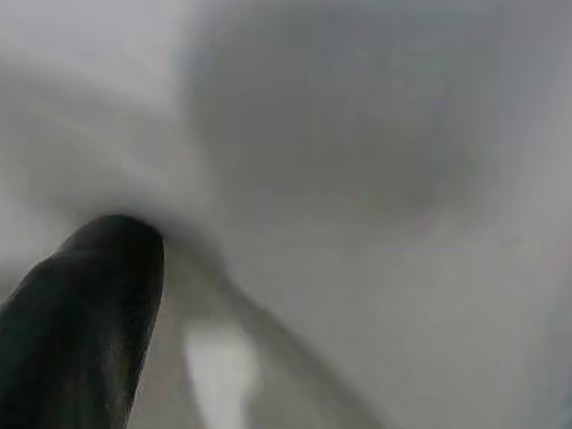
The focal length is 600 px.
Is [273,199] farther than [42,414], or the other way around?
[273,199]

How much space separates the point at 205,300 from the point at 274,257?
14 millimetres

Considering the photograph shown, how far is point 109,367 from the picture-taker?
7.5cm

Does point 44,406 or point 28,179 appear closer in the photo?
point 44,406

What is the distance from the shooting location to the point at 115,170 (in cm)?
9.3

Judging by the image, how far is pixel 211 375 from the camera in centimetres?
11.0

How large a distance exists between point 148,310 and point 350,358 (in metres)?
0.033

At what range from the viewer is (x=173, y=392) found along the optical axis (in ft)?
0.369

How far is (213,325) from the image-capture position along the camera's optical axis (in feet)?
0.338

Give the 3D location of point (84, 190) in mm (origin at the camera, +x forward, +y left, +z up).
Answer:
(96, 31, 4)

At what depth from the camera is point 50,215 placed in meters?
0.097

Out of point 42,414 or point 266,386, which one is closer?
point 42,414

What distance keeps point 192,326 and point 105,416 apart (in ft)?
0.099

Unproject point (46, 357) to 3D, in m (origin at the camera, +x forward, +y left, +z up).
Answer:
(0.064, 0.025, -0.015)

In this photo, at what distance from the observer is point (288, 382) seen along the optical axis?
0.105 m

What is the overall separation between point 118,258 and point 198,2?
35mm

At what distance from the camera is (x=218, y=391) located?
0.112 meters

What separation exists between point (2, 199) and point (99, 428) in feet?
0.141

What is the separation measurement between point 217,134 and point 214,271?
0.078 feet

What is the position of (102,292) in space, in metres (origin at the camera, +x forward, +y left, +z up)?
(0.076, 0.022, -0.010)

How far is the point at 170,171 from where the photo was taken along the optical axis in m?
0.091
